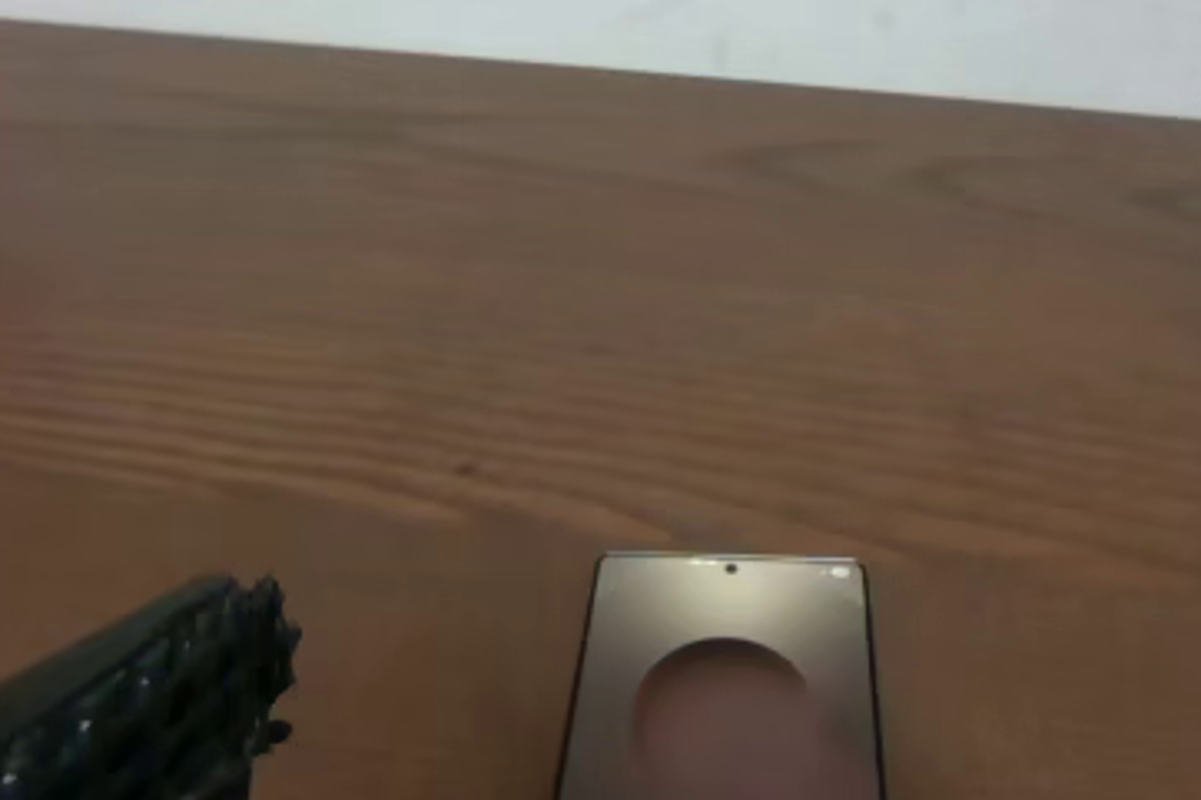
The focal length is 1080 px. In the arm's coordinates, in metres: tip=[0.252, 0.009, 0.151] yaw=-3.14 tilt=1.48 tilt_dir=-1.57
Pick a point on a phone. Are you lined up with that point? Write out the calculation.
Phone: at (721, 748)
Going straight down, the gripper lands: below the picture
Gap right in the picture ≈ 0.001 m
Gap up in the picture ≈ 0.099 m
Picture right, in the arm's axes = (cos(yaw), sin(yaw)) = (cos(-3.14), sin(-3.14)) = (-1.000, -0.002)
Picture up, in the arm's axes = (-sin(yaw), cos(yaw)) = (0.002, -1.000)
Move = gap right × picture right + gap up × picture up = 0.001 × (-1.000, -0.002) + 0.099 × (0.002, -1.000) = (-0.001, -0.099) m
New position = tip + move = (0.252, 0.009) + (-0.001, -0.099) = (0.251, -0.090) m
Distance to move = √((-0.001)² + (-0.099)²) = 0.099 m
Lined up (within 0.02 m)? 0.099 ≥ 0.02, so no
